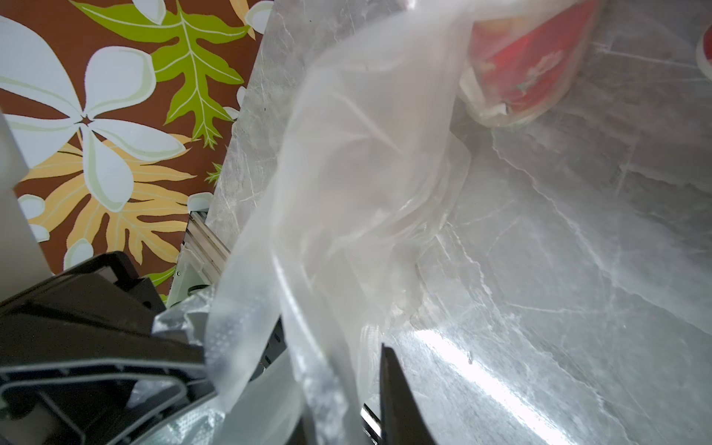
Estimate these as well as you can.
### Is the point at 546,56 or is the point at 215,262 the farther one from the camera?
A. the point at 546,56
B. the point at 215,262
B

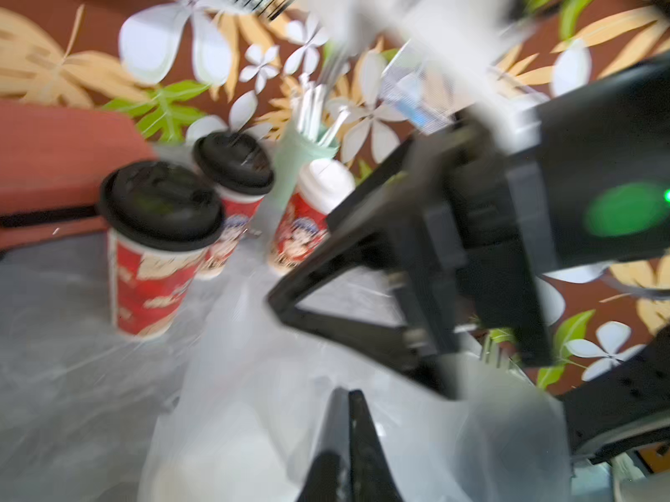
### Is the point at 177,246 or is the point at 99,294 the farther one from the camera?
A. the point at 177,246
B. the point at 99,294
B

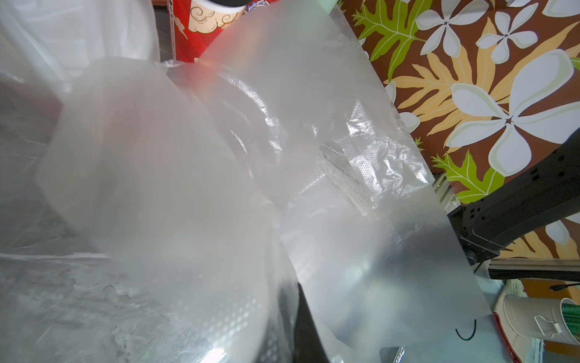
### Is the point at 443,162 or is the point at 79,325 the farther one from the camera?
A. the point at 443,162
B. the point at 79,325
A

